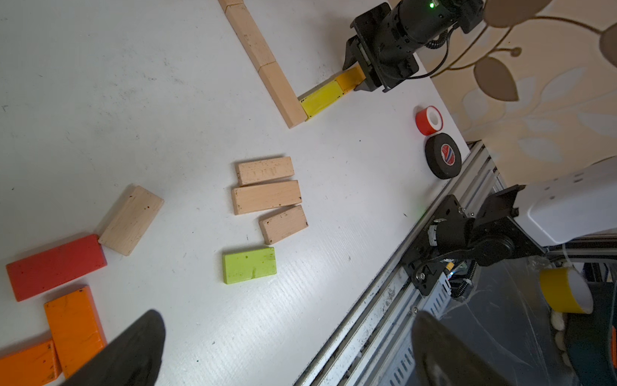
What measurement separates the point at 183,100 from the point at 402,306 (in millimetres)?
414

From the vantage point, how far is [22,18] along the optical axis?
0.219 meters

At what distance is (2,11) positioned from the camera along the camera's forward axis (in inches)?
8.31

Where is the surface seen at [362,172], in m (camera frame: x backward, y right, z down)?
(-0.415, 0.085, -0.031)

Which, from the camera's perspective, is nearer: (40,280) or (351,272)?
(40,280)

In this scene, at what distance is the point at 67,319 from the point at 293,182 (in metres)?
0.250

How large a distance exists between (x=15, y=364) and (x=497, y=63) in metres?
0.812

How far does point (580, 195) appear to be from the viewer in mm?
291

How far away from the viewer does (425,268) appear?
424mm

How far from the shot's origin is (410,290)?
41.8 centimetres

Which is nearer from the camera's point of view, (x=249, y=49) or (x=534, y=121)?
(x=249, y=49)

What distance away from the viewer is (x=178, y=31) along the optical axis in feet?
0.977

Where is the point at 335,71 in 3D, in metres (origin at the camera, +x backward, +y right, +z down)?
(-0.429, 0.045, -0.197)

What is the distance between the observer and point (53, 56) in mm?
226

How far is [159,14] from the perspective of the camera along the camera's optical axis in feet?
0.947

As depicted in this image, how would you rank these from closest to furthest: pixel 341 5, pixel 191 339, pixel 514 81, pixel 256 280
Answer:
pixel 191 339 → pixel 256 280 → pixel 341 5 → pixel 514 81

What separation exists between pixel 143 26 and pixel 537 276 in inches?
34.66

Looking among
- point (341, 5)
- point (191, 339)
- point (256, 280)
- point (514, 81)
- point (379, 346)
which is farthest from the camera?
point (514, 81)

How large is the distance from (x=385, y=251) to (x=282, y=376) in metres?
0.220

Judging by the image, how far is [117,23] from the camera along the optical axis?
26.2 centimetres

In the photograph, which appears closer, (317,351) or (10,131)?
(10,131)

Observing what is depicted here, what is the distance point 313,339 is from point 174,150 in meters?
0.272

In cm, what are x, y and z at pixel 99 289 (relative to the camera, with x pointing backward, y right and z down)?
(-21.8, -19.3, 8.3)
